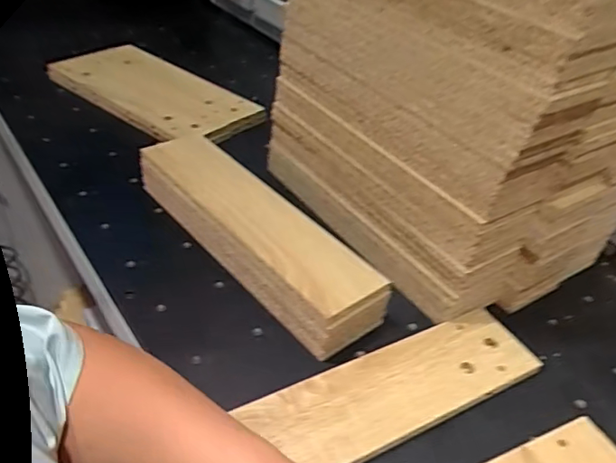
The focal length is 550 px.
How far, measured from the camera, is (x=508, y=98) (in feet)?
1.556

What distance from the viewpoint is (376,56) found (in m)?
0.583

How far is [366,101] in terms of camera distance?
613 mm

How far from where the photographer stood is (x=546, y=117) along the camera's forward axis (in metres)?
0.459

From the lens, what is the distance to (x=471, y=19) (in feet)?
1.586

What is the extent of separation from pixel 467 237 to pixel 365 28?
241 mm

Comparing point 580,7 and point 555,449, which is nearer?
point 580,7

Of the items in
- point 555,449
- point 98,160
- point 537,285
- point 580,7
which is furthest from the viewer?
point 98,160

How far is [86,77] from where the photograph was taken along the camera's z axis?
90.1cm

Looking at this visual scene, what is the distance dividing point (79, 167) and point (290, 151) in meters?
0.289

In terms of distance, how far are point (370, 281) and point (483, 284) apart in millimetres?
133

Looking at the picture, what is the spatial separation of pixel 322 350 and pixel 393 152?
0.745 feet

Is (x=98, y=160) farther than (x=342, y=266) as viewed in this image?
Yes

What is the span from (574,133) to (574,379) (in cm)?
25.3

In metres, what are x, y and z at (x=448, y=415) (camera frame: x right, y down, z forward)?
(0.131, 0.172, 0.517)

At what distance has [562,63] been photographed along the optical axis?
434mm

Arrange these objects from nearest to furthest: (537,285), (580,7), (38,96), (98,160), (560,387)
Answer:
(580,7)
(560,387)
(537,285)
(98,160)
(38,96)

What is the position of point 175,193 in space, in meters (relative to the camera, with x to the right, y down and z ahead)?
(-0.158, -0.046, 0.660)

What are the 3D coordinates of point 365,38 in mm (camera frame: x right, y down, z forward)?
(60, -203, 581)

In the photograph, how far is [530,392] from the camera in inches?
21.56

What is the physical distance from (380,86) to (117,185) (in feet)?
1.217

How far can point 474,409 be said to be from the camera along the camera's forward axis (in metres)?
0.527

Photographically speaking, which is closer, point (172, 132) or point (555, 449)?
point (555, 449)
